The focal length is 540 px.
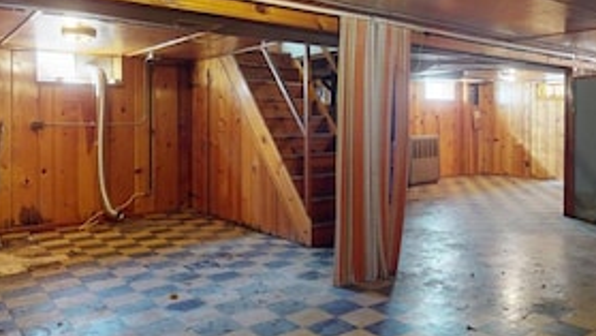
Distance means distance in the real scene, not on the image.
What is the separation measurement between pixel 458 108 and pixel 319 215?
20.3ft

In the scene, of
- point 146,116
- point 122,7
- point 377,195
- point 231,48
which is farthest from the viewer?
point 146,116

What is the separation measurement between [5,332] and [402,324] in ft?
7.05

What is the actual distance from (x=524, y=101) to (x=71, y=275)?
8.07 m

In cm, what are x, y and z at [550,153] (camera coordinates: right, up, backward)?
(473, 27, -929)

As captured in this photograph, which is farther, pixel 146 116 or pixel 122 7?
pixel 146 116

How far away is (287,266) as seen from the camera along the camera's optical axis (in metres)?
4.41

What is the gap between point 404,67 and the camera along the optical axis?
384 centimetres

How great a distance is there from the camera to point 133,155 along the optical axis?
23.1 feet

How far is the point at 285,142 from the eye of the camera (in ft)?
18.1

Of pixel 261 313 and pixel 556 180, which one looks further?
pixel 556 180

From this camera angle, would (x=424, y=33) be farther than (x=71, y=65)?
No

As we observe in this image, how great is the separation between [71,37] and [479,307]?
4.12m

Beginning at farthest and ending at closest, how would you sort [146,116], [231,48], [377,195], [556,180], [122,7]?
[556,180] > [146,116] > [231,48] > [377,195] > [122,7]

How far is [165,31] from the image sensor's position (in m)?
5.04

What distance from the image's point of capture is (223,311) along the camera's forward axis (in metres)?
3.45

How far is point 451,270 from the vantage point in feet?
13.2

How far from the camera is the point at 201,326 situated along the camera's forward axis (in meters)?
3.24

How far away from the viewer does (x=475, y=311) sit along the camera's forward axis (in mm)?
3138

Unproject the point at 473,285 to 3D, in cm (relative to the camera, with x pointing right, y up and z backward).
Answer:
(124, -81, -363)

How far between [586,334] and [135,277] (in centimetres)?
313

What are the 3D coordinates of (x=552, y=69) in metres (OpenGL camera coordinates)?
(2.98, 1.14, -5.73)

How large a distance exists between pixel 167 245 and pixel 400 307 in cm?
273
